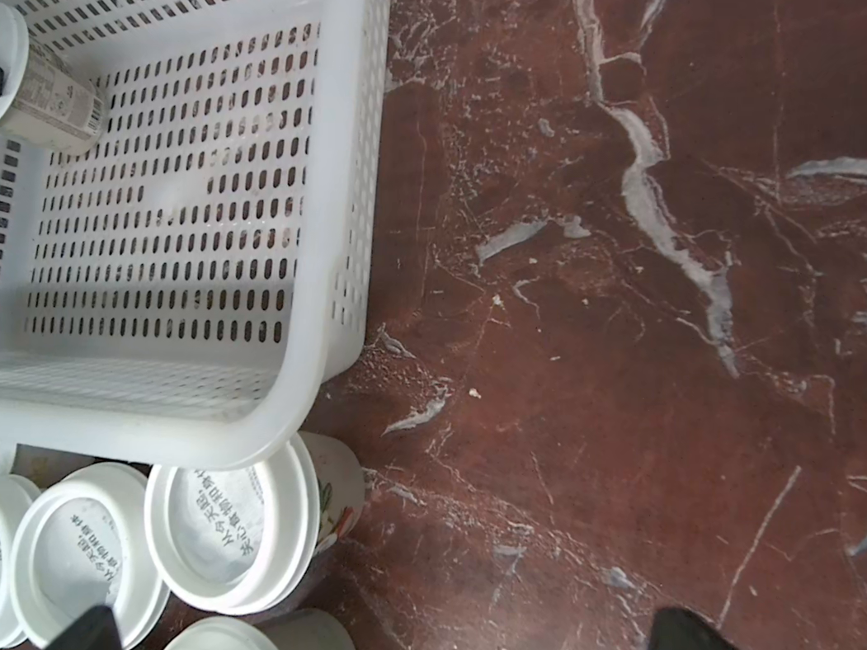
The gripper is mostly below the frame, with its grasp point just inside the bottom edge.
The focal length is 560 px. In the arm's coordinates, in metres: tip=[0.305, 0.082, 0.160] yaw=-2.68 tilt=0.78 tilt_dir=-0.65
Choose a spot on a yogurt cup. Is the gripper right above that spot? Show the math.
Yogurt cup: at (238, 526)
Where the gripper would land: (533, 531)
Offset right in the image: about -0.100 m
Offset up in the image: about 0.003 m
Image right, in the arm's axes = (cos(yaw), sin(yaw)) = (cos(-2.68), sin(-2.68)) = (-0.895, -0.445)
Image up, in the arm's axes = (-sin(yaw), cos(yaw)) = (0.445, -0.895)
Move = offset right * image right + offset up * image up = -0.100 * (-0.895, -0.445) + 0.003 * (0.445, -0.895) = (0.091, 0.042) m
New position = tip + move = (0.305, 0.082) + (0.091, 0.042) = (0.396, 0.124) m
Length of the move = sqrt(0.091^2 + 0.042^2) = 0.100 m
Lined up (within 0.02 m)? 0.100 >= 0.02, so no
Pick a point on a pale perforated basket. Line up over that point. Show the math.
Pale perforated basket: at (117, 303)
Where the gripper would land: (533, 531)
Offset right in the image: about -0.245 m
Offset up in the image: about 0.113 m
Image right, in the arm's axes = (cos(yaw), sin(yaw)) = (cos(-2.68), sin(-2.68)) = (-0.895, -0.445)
Image up, in the arm's axes = (-sin(yaw), cos(yaw)) = (0.445, -0.895)
Move = offset right * image right + offset up * image up = -0.245 * (-0.895, -0.445) + 0.113 * (0.445, -0.895) = (0.270, 0.008) m
New position = tip + move = (0.305, 0.082) + (0.270, 0.008) = (0.575, 0.090) m
Length of the move = sqrt(0.270^2 + 0.008^2) = 0.270 m
Lined up already (within 0.02 m)? 0.270 >= 0.02, so no
